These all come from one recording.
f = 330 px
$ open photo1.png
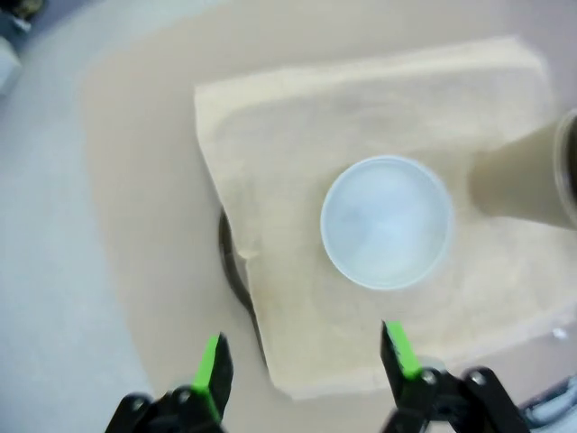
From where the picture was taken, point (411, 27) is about 31.7 centimeters away.
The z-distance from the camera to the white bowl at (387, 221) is 30.3 centimeters.
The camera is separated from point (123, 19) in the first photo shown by 30.7 centimeters.
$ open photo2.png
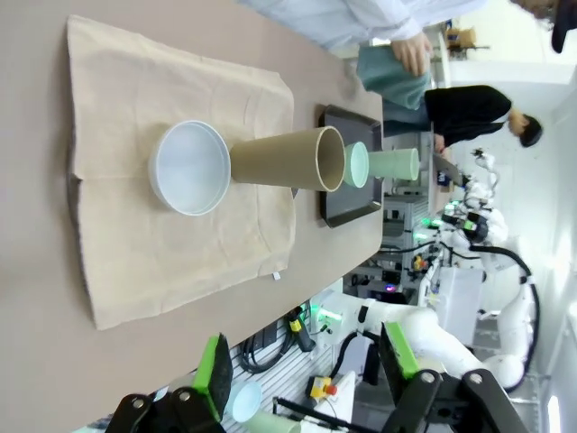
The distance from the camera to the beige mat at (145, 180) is 38.5 centimeters.
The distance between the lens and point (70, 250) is 31.2 centimeters.
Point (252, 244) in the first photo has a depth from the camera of 32.0 centimeters.
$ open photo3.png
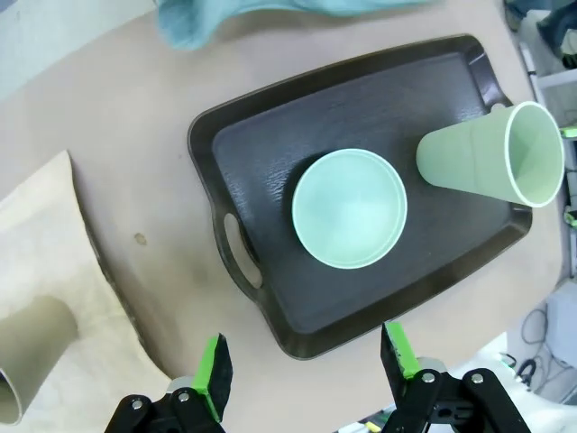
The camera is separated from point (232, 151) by 31.7 centimeters.
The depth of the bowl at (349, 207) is 33.0 centimeters.
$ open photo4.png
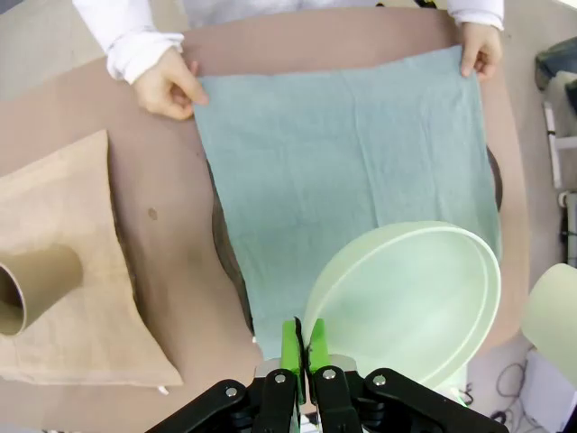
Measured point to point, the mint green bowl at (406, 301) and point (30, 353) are 51.1 centimeters apart.
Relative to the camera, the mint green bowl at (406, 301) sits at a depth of 18.4 centimeters.
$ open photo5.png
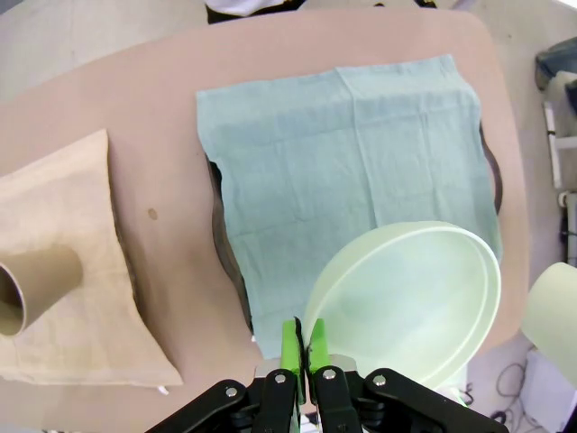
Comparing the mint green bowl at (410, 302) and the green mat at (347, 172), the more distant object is the green mat.
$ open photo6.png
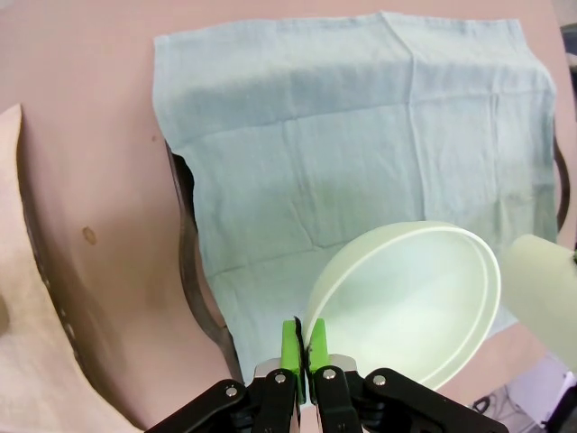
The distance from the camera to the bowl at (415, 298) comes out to 17.9 centimeters.
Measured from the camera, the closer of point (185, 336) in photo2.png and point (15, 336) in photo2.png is point (15, 336) in photo2.png.
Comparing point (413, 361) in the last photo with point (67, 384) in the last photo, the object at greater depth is point (67, 384) in the last photo.
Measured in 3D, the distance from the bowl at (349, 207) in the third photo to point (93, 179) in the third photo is 26.7 centimeters.
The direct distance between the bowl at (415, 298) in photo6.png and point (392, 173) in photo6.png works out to 12.2 centimeters.
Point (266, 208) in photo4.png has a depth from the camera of 40.4 centimeters.
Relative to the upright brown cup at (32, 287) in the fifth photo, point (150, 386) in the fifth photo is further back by 17.1 centimeters.
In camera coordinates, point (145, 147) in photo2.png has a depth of 38.1 centimeters.
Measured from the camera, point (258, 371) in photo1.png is 33.9 centimeters away.
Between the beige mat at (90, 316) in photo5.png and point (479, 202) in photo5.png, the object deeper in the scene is point (479, 202) in photo5.png.
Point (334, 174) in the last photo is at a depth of 25.7 centimeters.
